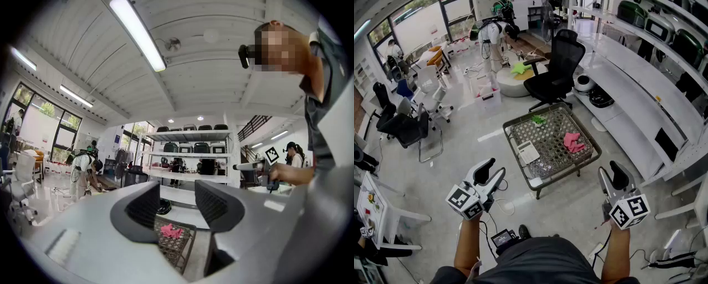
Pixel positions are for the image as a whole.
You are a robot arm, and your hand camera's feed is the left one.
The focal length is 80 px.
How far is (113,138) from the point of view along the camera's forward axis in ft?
12.854

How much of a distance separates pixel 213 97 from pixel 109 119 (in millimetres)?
4333

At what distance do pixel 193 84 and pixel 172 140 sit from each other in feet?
4.647

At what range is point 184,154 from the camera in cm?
142.0

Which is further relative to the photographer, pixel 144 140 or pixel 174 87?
pixel 144 140

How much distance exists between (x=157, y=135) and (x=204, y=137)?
1.054m

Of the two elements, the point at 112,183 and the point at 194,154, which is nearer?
the point at 194,154

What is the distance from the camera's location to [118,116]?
3048mm

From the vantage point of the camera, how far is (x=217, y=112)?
2016 millimetres

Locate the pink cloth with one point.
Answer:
(172, 231)

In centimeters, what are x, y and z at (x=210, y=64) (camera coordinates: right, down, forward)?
(58.4, -134.6, 107.6)

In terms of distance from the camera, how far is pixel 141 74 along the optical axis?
4.425ft

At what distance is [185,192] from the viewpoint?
1.639 meters

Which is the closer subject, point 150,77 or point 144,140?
point 150,77

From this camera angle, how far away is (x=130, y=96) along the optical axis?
197.1 centimetres

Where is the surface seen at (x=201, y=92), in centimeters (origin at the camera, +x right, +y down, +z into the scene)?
(58.7, -116.4, 177.2)

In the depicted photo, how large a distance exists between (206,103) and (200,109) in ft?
0.866

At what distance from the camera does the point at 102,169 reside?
2978 millimetres
